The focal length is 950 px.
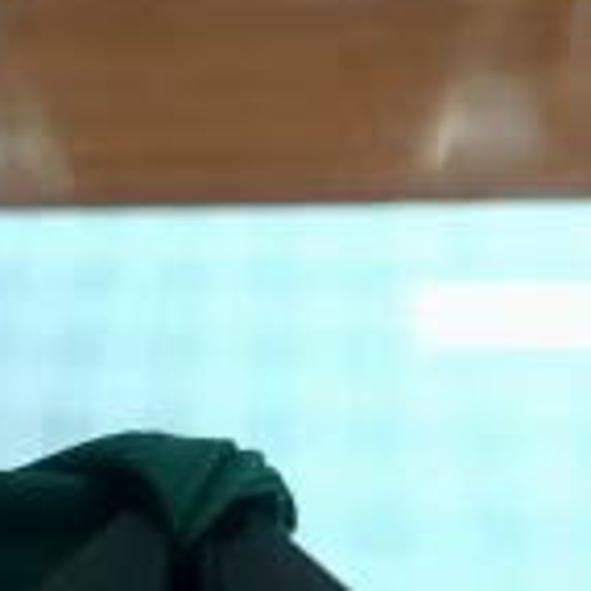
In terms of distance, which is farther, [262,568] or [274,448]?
[274,448]

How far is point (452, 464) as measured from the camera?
72.3 centimetres

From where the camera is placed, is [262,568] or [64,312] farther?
[64,312]

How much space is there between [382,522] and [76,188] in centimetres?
42.7

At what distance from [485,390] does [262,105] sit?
37.9cm

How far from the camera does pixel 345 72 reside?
999 millimetres

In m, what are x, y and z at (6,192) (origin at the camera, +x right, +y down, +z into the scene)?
(-0.275, -0.099, 0.882)

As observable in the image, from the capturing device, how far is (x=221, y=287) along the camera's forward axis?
0.83m

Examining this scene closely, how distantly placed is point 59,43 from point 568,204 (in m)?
0.55

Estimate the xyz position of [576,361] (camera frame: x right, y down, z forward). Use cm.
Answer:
(22.1, 5.3, 78.4)

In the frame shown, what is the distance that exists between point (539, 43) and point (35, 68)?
52.9 centimetres

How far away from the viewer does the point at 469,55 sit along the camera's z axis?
40.05 inches

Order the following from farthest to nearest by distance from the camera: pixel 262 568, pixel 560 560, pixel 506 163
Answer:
pixel 506 163
pixel 560 560
pixel 262 568

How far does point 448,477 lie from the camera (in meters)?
0.72

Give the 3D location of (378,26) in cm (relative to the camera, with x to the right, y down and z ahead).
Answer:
(8.7, -29.0, 104.8)

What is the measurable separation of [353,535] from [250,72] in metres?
0.52

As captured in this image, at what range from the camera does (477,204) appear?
88.8cm

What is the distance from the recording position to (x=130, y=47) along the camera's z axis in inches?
40.26

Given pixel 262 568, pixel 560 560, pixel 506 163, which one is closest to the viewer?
pixel 262 568

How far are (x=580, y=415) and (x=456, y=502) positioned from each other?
0.12 m

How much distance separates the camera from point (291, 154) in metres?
0.92

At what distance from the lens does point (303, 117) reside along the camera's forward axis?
0.95 m

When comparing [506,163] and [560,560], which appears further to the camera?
[506,163]
